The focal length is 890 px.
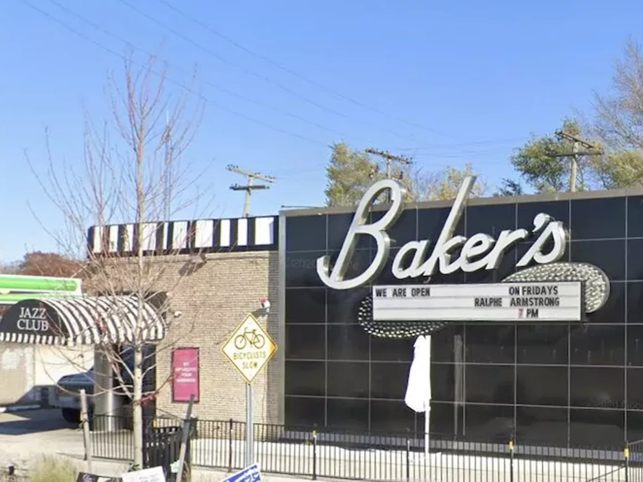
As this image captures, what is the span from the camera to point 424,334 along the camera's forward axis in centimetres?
2098

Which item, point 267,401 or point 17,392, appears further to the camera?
point 17,392

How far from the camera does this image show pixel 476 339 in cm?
2046

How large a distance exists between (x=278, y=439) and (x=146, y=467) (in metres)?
7.50

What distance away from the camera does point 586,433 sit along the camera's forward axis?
63.0ft

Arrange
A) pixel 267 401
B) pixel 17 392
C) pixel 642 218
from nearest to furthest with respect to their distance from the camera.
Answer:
pixel 642 218, pixel 267 401, pixel 17 392

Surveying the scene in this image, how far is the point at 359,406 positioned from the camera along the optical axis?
21.9 meters

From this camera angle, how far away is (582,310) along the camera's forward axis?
19.1 meters

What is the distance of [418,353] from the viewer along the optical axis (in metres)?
18.7

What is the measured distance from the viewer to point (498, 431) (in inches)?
792

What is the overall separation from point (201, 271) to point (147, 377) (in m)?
4.14

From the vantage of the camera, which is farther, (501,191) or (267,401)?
(501,191)

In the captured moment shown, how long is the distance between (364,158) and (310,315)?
38.0 meters

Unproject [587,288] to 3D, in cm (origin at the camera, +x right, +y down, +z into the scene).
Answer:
(581, 103, 1924)

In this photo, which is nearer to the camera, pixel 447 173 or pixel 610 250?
pixel 610 250

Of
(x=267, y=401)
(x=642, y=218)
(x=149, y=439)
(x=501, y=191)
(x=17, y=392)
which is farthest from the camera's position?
(x=501, y=191)

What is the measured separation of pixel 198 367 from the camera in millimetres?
24152

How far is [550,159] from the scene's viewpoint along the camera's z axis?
4990cm

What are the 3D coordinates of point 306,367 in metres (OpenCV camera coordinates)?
(-0.38, 3.22, 22.58)

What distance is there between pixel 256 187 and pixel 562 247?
76.6ft

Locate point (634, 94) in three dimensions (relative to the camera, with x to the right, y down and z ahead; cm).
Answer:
(1512, -705, 4257)

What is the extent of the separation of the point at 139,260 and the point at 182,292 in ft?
38.0

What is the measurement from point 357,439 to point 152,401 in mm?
6835
